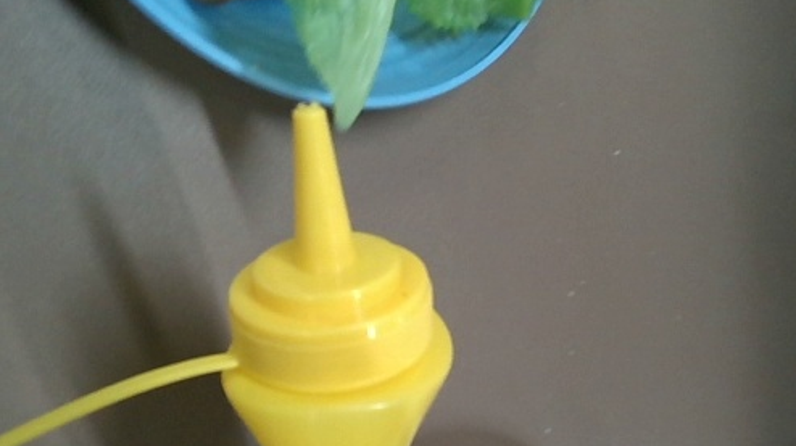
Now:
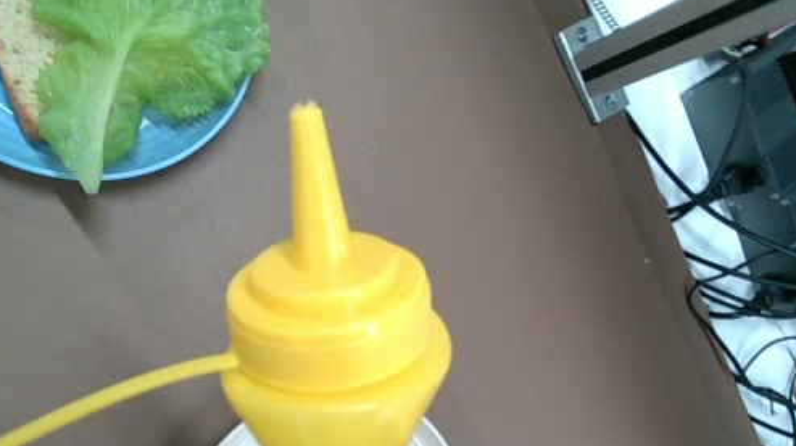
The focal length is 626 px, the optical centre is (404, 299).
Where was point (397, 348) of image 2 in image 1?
moved
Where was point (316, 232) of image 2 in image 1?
moved
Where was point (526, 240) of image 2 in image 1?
[721, 303]
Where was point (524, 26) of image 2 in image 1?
[787, 32]
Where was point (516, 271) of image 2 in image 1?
[704, 339]
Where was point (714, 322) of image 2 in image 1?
out of view
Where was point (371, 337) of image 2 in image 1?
moved
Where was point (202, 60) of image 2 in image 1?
out of view
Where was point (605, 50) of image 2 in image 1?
out of view
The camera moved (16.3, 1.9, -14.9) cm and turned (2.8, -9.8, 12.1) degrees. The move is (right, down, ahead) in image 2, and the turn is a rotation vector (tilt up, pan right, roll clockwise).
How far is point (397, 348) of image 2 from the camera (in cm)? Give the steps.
In image 1: it moved, so can't triangulate
Estimated depth ≈ 10.9 cm
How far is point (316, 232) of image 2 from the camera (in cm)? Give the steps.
In image 1: it moved, so can't triangulate
Estimated depth ≈ 10.6 cm
